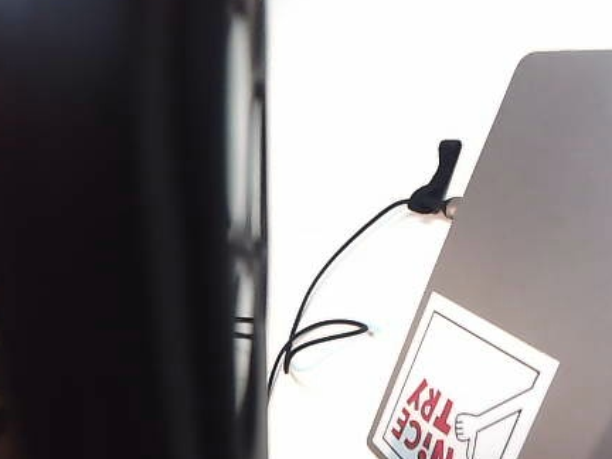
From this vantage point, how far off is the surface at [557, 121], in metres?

roughly 0.308 metres

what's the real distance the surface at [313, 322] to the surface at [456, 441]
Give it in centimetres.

roughly 20.0 centimetres

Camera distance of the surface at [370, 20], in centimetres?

roughly 54.9 centimetres

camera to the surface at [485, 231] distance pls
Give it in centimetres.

roughly 32.7 centimetres

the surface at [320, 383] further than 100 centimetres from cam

nope

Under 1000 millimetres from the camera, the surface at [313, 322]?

yep

